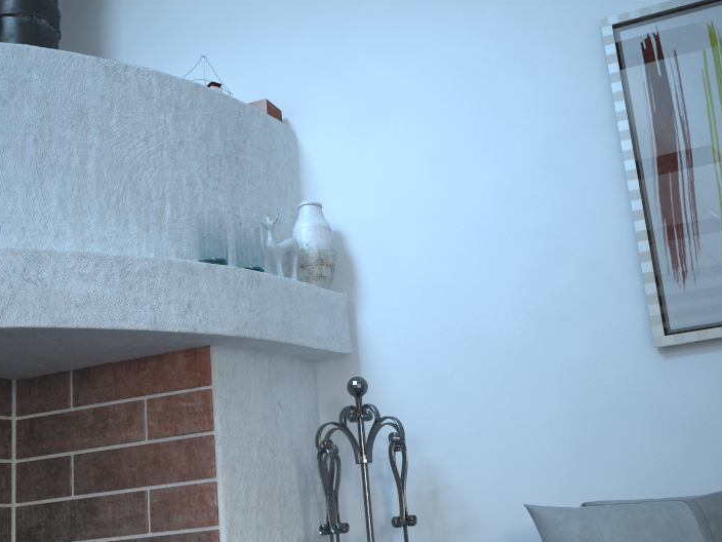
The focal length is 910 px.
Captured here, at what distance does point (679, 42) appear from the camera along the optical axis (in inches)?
121

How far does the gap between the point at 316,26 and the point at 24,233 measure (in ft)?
5.07

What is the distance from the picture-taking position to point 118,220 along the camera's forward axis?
9.43 ft

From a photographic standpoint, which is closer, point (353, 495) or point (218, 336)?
point (218, 336)

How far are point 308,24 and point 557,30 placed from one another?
103cm

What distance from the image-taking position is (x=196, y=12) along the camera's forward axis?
3976mm

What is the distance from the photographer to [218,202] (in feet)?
10.3

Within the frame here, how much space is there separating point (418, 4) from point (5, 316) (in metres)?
1.96

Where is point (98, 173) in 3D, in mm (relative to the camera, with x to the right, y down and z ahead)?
(-809, -299, 2886)

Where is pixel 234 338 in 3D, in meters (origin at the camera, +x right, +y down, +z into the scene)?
(-0.39, 0.21, 2.86)

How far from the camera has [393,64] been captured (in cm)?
354

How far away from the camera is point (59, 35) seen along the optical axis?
3.87m

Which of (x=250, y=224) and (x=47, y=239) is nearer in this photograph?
(x=47, y=239)

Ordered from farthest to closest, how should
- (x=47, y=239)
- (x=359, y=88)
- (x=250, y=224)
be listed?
(x=359, y=88) → (x=250, y=224) → (x=47, y=239)

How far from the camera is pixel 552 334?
3.06 meters

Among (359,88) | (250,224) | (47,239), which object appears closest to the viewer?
(47,239)

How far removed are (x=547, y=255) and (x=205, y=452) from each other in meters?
1.32

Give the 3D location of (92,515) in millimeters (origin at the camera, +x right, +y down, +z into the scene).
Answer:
(-858, 785, 2945)

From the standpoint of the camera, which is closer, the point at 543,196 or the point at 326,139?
the point at 543,196

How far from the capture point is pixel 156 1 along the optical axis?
4.08m

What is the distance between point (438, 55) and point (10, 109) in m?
1.53

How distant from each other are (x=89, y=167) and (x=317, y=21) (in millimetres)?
1274

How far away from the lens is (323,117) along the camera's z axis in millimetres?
3610
